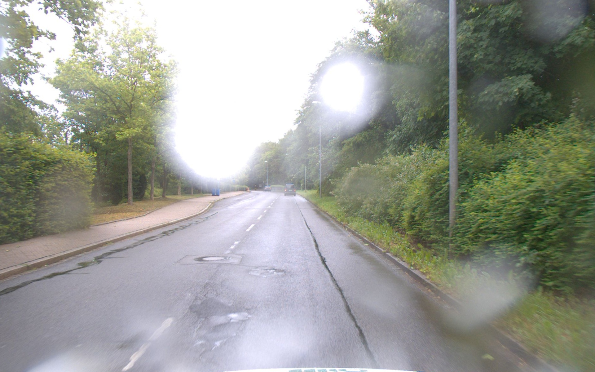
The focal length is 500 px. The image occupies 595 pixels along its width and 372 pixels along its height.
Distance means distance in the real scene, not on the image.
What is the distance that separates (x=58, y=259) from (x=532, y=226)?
908cm

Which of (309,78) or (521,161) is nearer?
(521,161)

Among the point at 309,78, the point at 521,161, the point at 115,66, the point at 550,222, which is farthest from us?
the point at 309,78

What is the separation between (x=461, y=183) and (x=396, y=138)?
22146 mm

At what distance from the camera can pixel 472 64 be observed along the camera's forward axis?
11733 millimetres

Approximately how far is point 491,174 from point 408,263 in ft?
8.02

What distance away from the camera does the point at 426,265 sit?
28.9ft

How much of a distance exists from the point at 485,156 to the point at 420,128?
19744 millimetres

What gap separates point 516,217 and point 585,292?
4.29ft

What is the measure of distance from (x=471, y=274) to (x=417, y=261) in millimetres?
2028

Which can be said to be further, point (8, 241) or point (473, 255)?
point (8, 241)

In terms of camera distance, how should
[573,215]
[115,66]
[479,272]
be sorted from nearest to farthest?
[573,215], [479,272], [115,66]

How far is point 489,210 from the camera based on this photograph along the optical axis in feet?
25.6

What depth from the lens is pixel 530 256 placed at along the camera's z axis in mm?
6246

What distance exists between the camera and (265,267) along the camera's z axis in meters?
9.50

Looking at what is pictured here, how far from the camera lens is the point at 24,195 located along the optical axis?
42.3 feet

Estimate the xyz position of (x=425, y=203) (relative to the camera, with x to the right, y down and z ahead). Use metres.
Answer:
(2.52, 0.39, 10.28)

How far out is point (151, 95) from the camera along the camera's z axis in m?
31.4

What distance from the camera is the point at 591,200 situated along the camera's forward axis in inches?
219

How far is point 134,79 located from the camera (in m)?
27.2

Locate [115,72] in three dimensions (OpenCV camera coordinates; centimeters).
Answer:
(-1235, -696, 3313)

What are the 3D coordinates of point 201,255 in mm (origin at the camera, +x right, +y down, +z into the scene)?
(-2213, 1516, 10964)

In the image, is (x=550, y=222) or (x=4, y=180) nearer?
(x=550, y=222)
